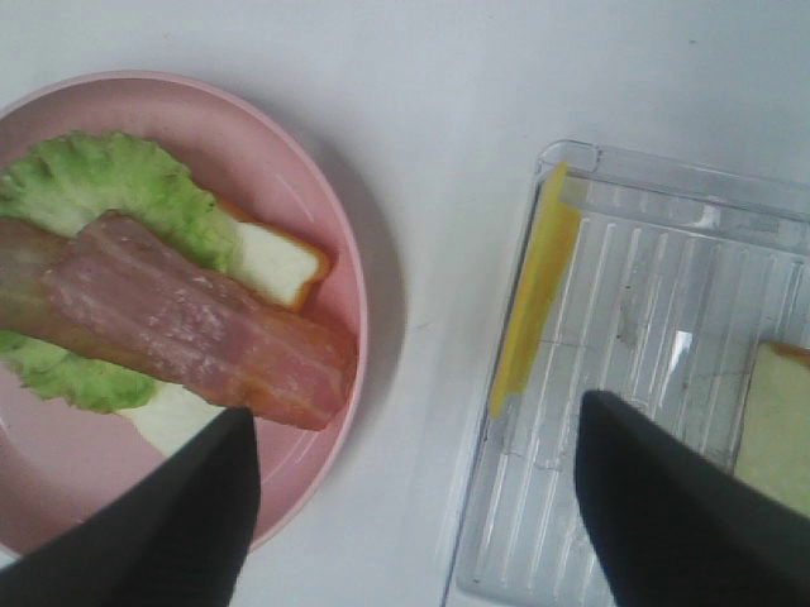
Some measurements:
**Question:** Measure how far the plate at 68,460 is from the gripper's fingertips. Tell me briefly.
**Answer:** The straight-line distance between the gripper tips and the plate at 68,460 is 227mm.

